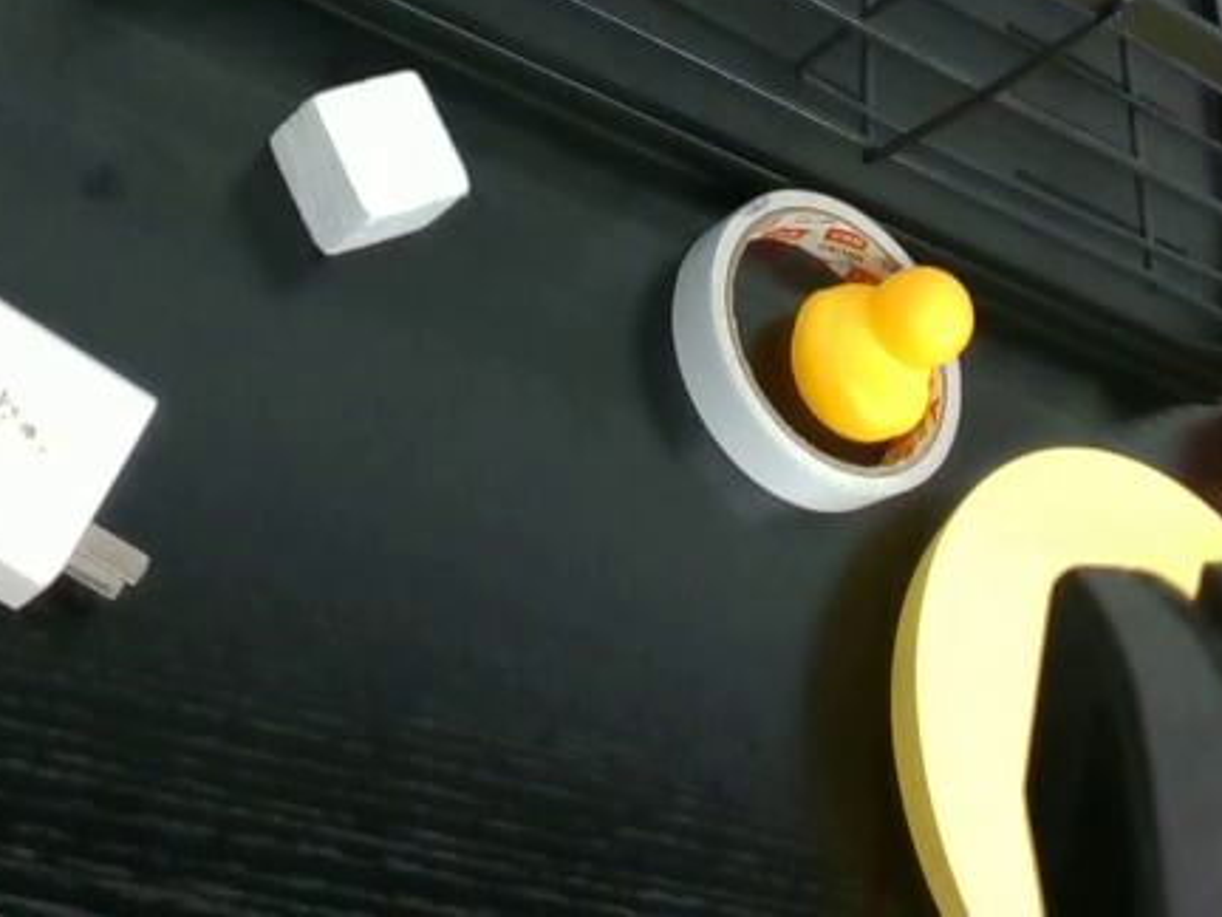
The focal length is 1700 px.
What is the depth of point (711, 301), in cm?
47.6
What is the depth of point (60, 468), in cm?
34.9
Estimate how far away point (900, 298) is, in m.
0.490
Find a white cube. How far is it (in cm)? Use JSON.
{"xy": [369, 159], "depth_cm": 42.4}
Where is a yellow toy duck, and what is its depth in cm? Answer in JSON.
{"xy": [872, 343], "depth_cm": 49.1}
